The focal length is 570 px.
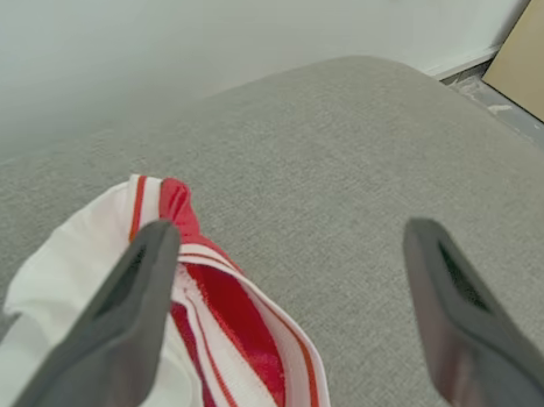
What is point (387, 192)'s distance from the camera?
1.227 feet

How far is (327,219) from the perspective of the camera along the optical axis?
0.337 meters

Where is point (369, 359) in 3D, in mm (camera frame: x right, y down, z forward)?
(45, 71, 270)

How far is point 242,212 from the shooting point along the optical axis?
12.62 inches

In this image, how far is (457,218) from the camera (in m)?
0.377

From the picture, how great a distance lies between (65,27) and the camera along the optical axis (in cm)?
41.8

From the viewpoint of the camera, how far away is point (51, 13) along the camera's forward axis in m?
0.402

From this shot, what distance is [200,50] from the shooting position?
540 millimetres

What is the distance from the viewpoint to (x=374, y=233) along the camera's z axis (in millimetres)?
340

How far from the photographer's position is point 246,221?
31.6 cm
